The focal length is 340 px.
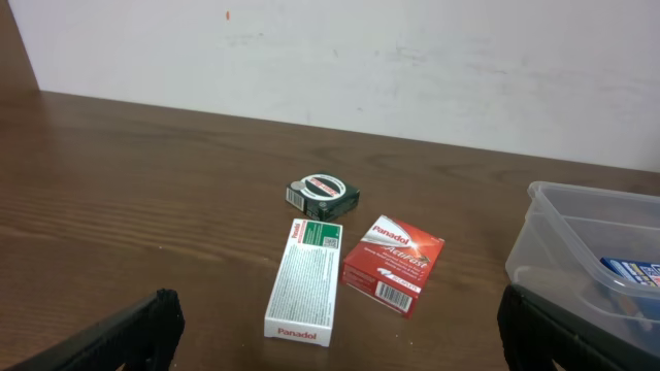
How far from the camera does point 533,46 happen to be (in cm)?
51.6

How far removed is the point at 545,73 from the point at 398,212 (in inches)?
14.17

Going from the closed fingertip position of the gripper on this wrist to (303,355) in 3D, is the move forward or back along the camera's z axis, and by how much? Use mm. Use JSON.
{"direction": "forward", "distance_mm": 152}

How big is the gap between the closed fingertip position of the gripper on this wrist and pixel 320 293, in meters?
0.180

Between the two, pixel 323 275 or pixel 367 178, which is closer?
pixel 323 275

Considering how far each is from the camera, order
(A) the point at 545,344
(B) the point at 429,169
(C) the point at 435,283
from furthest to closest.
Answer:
(B) the point at 429,169, (C) the point at 435,283, (A) the point at 545,344

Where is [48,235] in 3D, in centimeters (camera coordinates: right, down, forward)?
(-27.0, 4.6, 31.5)

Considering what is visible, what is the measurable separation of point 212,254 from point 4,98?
1.767 ft

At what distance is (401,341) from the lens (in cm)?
26.6

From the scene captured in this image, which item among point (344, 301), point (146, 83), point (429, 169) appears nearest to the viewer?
point (344, 301)

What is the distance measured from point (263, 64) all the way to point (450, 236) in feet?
1.305

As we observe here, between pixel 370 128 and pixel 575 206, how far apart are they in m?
0.346

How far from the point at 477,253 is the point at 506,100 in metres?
0.321

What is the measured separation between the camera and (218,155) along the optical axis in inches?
19.02

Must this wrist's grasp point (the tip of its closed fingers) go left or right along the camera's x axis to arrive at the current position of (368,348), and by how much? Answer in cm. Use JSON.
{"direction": "right", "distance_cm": 2.9}

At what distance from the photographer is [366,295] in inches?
11.78

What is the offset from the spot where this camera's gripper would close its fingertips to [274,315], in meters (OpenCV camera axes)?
(-0.042, 0.061, 0.151)

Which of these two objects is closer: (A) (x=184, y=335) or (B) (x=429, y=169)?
(A) (x=184, y=335)

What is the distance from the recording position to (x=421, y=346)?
10.44 inches

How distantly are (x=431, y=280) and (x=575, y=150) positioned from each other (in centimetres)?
47.2

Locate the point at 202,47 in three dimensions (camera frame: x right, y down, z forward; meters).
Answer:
(-0.213, -0.227, 0.544)

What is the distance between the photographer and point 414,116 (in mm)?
586

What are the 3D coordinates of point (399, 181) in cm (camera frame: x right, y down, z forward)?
(9.5, -0.7, 48.0)

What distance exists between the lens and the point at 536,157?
61.1 centimetres

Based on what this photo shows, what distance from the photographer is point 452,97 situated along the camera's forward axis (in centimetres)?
56.4

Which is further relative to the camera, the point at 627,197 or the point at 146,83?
the point at 146,83

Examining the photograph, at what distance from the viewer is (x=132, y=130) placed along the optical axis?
516mm
